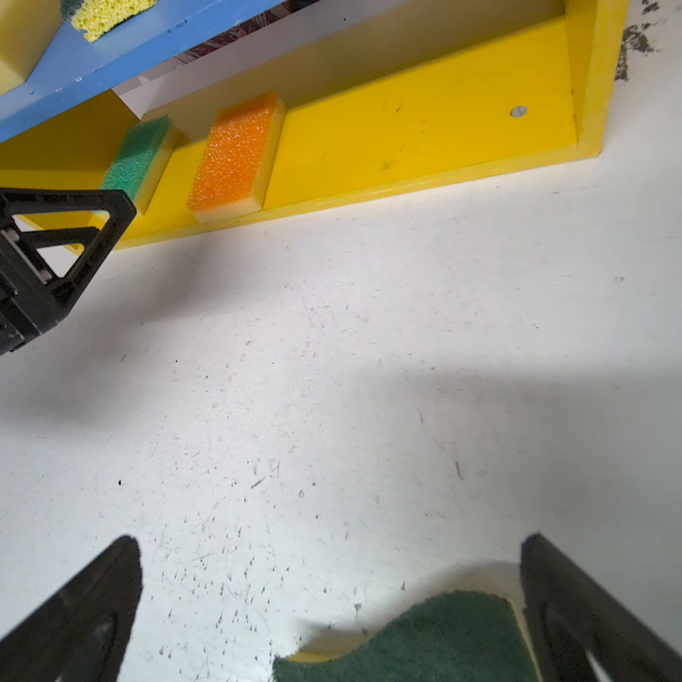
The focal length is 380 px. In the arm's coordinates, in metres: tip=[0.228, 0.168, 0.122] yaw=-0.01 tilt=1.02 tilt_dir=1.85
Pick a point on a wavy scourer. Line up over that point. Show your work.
Wavy scourer: pixel (425, 638)
Where the gripper would land: (426, 554)
Gap right in the picture ≈ 0.000 m
Gap up in the picture ≈ -0.028 m
Picture right, in the arm's axes = (cos(yaw), sin(yaw)) = (cos(-0.01), sin(-0.01)) = (1.000, -0.010)
Picture up, in the arm's axes = (-sin(yaw), cos(yaw)) = (0.010, 1.000)
Move = gap right × picture right + gap up × picture up = 0.000 × (1.000, -0.010) + (-0.028) × (0.010, 1.000) = (0.000, -0.028) m
New position = tip + move = (0.228, 0.168) + (0.000, -0.028) = (0.228, 0.140) m
Length of the move = √(0.000² + (-0.028)²) = 0.028 m
Lined up already (within 0.02 m)? 0.028 ≥ 0.02, so no
